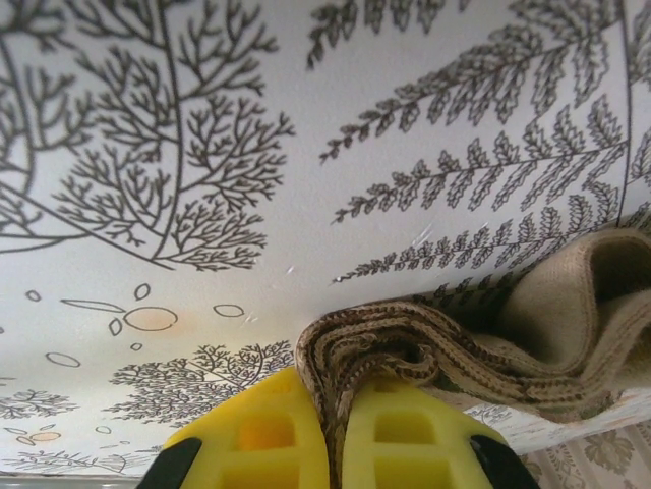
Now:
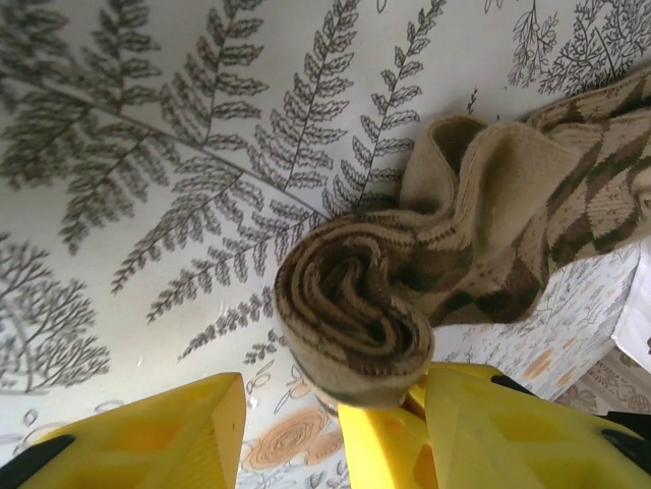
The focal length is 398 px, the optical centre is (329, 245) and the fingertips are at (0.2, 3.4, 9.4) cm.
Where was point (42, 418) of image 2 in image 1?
[154, 297]
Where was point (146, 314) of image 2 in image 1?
[337, 210]
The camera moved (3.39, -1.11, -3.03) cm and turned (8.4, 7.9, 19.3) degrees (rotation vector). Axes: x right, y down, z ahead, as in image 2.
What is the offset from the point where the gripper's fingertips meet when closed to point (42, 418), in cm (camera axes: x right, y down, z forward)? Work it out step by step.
Same point in image 1: (154, 297)
Lens distortion: small
Without the rotation = (154, 297) rotated by (-8.4, -7.9, -19.3) degrees = (117, 435)
Disparity in x = 117 - 42 = 75 px
Pixels from centre = 117 - 329 = -212 px
Depth = (focal length * move right - pixels from centre * move ahead) / disparity = (398 * 3.39 - (-212) * (-3.03)) / 75 = (1349.22 - 642.36) / 75 = 706.86 / 75 = 9.4 cm
Right of the camera = (x - centre x) * depth / focal length = (42 - 329) * 9.4 / 398 = -6.8 cm
Down from the camera = (y - centre y) * depth / focal length = (418 - 245) * 9.4 / 398 = 4.1 cm
From the fingertips = (right, down, depth) - fingertips = (-6.8, 4.1, 9.4) - (0.2, 3.4, 9.4) = (-7.0, 0.7, 0.0) cm
Would the fingertips close on that exact spot? no
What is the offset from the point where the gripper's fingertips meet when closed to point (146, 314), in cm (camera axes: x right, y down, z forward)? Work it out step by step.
Same point in image 1: (337, 210)
Lens distortion: small
Without the rotation = (337, 210) rotated by (-8.4, -7.9, -19.3) degrees = (281, 276)
Disparity in x = 281 - 146 = 135 px
Pixels from centre = 281 - 329 = -48 px
Depth = (focal length * move right - pixels from centre * move ahead) / disparity = (398 * 3.39 - (-48) * (-3.03)) / 135 = (1349.22 - 145.44) / 135 = 1203.78 / 135 = 8.9 cm
Right of the camera = (x - centre x) * depth / focal length = (146 - 329) * 8.9 / 398 = -4.1 cm
Down from the camera = (y - centre y) * depth / focal length = (314 - 245) * 8.9 / 398 = 1.5 cm
From the fingertips = (right, down, depth) - fingertips = (-4.1, 1.5, 8.9) - (0.2, 3.4, 9.4) = (-4.3, -1.9, -0.5) cm
Would the fingertips close on that exact spot? no
